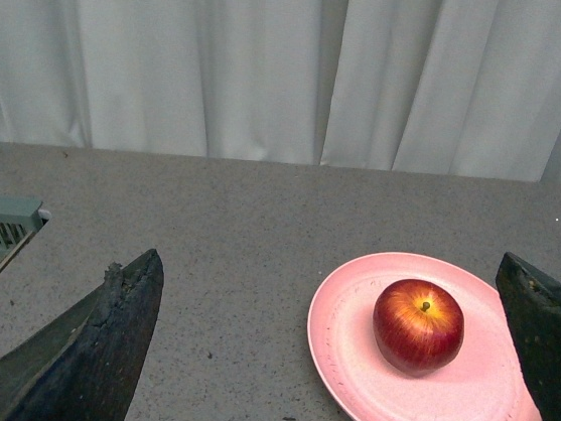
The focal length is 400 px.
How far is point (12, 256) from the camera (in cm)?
48.6
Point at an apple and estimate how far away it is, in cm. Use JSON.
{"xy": [418, 318], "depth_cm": 34.8}
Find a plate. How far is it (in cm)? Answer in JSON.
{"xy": [478, 391], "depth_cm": 36.7}
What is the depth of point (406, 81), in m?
0.630
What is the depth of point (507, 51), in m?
0.596
